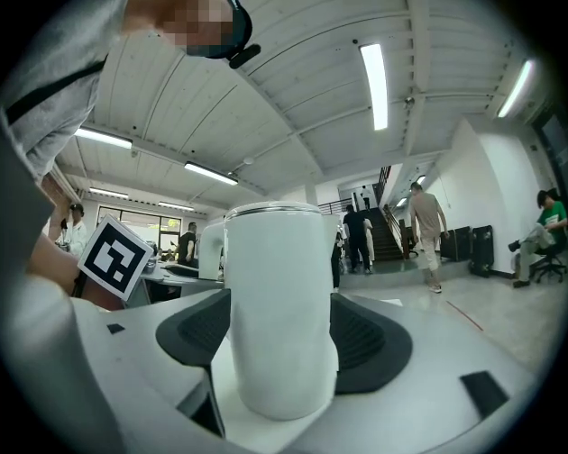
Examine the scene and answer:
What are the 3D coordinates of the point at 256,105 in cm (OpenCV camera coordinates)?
(-35.1, -159.2, 140.9)

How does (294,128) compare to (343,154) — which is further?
(343,154)

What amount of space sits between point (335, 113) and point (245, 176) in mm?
2309

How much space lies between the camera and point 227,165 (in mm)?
2604

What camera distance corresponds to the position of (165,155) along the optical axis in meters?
1.701

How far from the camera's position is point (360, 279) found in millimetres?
2630

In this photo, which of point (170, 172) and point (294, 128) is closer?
point (294, 128)

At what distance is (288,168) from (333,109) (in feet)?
5.297

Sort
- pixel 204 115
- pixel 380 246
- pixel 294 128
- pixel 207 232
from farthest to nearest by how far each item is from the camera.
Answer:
pixel 380 246
pixel 294 128
pixel 204 115
pixel 207 232

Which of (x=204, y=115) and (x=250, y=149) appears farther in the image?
(x=250, y=149)

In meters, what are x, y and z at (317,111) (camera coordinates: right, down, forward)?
(0.482, -1.641, 1.552)

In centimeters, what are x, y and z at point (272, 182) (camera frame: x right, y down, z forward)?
(-29.9, -119.7, 351.1)

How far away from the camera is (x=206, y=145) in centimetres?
194.0

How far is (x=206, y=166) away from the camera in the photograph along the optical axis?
2.480 m

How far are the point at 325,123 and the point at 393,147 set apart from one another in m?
1.630

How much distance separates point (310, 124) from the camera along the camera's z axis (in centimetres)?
179.8

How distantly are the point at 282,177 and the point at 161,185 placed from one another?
3.185m

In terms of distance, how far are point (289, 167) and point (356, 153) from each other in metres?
1.475

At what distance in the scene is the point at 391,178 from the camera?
10.708 feet

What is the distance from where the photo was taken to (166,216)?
13.643 feet

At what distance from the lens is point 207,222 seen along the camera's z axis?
524.9cm

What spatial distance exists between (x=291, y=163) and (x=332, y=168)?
0.996m

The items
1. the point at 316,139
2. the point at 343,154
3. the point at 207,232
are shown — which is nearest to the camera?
the point at 207,232
